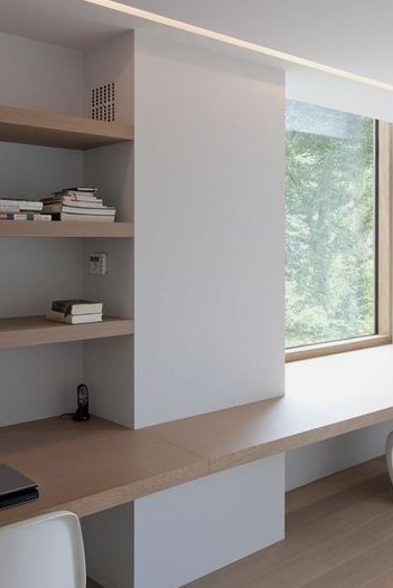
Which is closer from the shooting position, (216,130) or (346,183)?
(216,130)

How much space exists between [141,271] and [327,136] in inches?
89.0

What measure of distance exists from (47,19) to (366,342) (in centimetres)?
320

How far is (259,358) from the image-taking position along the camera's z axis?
3213 millimetres

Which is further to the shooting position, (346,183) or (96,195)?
(346,183)

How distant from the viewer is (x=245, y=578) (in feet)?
9.63

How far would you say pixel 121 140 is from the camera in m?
2.67

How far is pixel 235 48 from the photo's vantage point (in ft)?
9.29

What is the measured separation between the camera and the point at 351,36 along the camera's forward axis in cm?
262

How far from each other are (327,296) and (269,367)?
1.36 m

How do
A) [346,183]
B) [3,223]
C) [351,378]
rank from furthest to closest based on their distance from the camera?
[346,183]
[351,378]
[3,223]

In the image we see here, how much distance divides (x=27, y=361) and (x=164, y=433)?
0.68m

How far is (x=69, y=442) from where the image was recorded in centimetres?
260

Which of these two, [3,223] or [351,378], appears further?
[351,378]

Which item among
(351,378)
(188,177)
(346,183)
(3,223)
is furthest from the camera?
(346,183)

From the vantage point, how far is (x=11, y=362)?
283 cm

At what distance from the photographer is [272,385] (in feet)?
10.8

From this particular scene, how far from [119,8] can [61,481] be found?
1699mm

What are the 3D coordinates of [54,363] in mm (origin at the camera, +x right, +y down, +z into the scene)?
(-632, 308, 2967)

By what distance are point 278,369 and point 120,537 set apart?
1089 millimetres

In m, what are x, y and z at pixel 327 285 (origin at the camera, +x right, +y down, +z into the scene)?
(0.90, -0.06, 4.45)

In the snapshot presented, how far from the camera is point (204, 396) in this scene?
2.99 m

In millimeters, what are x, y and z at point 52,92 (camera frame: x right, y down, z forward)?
(-638, -894, 2857)
